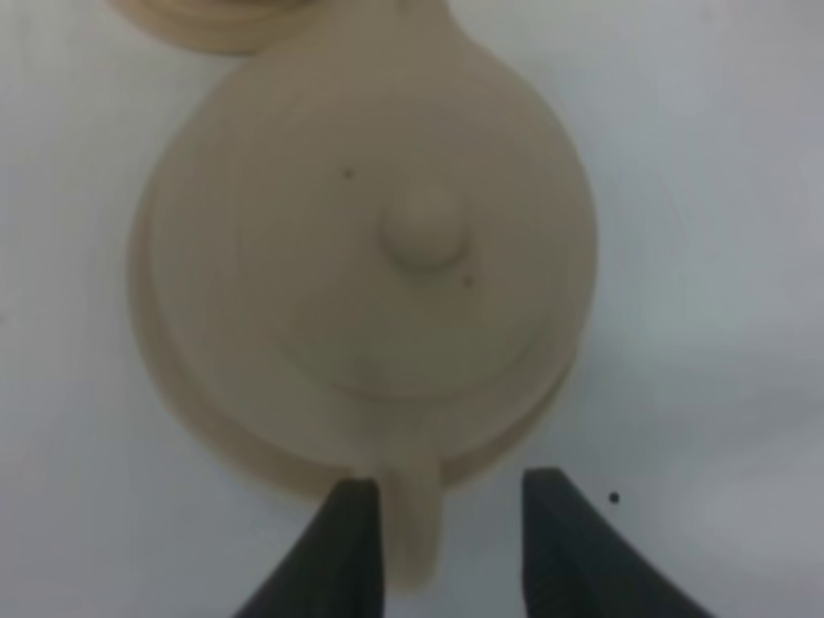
(1) To have my jaws aim straight at the loop handle at (412,515), which way in my camera view: up or down?
Solution: Down.
(2) Determine if the end effector, advanced 10 centimetres along its pointing direction, would still be short of the loop handle at (412,515). Reply YES or NO.
Solution: NO.
